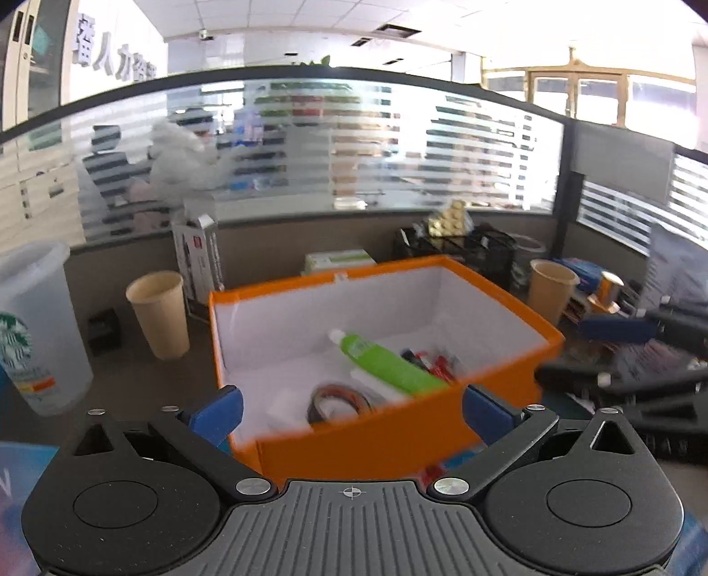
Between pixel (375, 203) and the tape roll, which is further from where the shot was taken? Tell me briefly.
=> That would be pixel (375, 203).
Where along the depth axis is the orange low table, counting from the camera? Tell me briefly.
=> I can't see the orange low table here.
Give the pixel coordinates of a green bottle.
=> (385, 362)
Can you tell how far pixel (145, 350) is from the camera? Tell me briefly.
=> Roughly 385 mm.
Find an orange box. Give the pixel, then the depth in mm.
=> (398, 428), 203 mm
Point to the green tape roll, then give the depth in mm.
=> I don't see a green tape roll.
